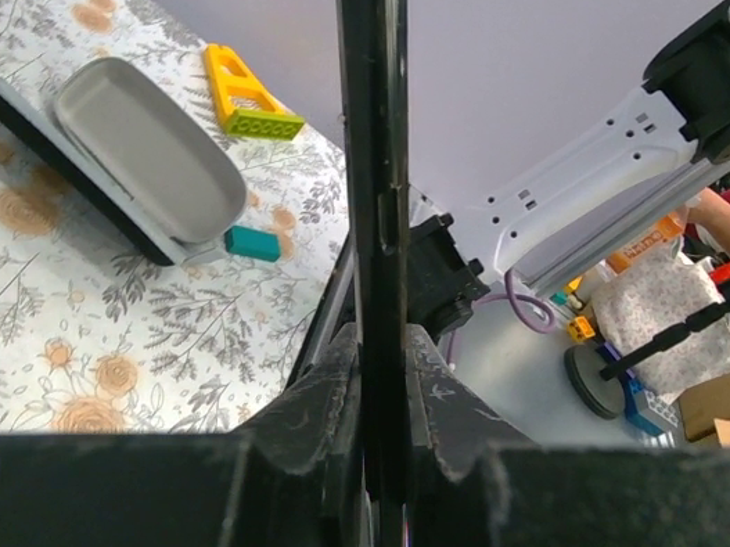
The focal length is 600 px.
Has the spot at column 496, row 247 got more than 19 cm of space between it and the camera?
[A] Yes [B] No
A
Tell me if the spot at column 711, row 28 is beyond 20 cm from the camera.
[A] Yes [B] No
A
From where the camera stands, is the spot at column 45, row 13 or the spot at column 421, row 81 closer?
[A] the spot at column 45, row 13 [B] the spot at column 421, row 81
A
